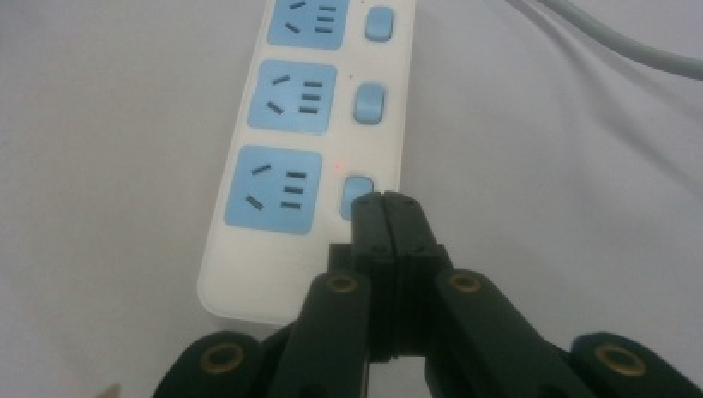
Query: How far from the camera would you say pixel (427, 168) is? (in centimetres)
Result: 18.0 cm
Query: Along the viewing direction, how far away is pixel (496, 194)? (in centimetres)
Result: 17.6 cm
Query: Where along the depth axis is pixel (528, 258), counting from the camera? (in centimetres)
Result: 16.7 cm
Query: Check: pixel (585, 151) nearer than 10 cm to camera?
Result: no
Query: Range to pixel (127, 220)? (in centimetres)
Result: 17.2 cm
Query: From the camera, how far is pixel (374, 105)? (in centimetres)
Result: 15.5 cm
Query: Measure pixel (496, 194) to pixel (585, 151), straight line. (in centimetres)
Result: 5.1 cm
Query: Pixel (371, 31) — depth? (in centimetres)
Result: 16.7 cm
